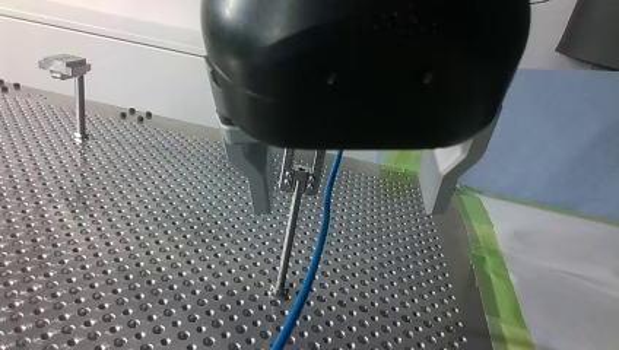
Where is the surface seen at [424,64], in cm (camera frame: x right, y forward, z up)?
(2.0, 8.2, 2.3)

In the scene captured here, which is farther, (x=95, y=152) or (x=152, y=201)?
(x=95, y=152)

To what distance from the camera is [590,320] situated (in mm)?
477

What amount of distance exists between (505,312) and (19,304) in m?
0.43

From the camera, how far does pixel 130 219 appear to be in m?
0.47

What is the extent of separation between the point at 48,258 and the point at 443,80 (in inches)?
16.23

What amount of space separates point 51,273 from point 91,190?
0.16 meters

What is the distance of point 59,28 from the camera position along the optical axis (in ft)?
3.85

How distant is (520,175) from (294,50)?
929 mm

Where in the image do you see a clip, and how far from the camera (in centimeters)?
[297,197], 37.1 centimeters

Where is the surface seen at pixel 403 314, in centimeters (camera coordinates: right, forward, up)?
(8.3, 41.5, -11.8)

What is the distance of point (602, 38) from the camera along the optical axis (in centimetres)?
110.8

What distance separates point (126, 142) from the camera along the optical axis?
0.66 meters

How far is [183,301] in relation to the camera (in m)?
0.38

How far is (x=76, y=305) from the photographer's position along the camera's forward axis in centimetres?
35.1

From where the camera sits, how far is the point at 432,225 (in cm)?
59.8

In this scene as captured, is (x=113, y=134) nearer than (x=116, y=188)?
No

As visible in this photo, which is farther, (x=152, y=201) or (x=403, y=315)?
(x=152, y=201)

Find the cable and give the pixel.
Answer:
(317,248)
